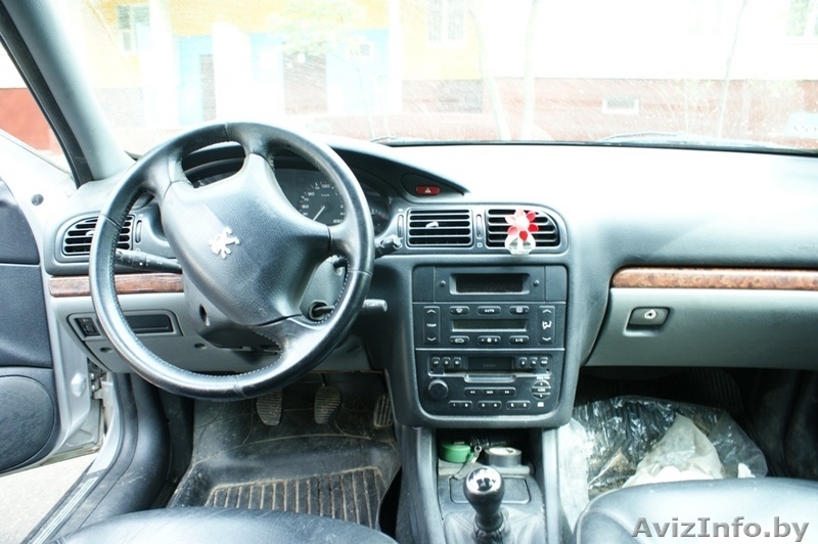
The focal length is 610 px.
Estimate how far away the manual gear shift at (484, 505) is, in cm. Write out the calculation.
Edge pixels: (483, 466), (483, 543)
Actual size ≈ 9.1 cm
Size in pixels = 543 − 466 = 77 px
Depth = focal length × actual size / size in pixels = 610 × 9.1 / 77 = 72.1 cm
